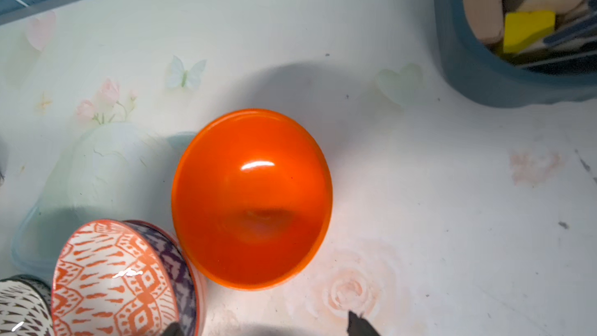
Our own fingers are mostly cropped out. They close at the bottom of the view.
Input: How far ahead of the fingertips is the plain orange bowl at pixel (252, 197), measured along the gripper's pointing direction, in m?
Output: ~0.14 m
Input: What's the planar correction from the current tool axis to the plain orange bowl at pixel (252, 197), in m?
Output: Left by 0.01 m, down by 0.03 m
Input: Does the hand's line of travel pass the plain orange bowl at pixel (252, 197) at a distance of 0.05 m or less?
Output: Yes
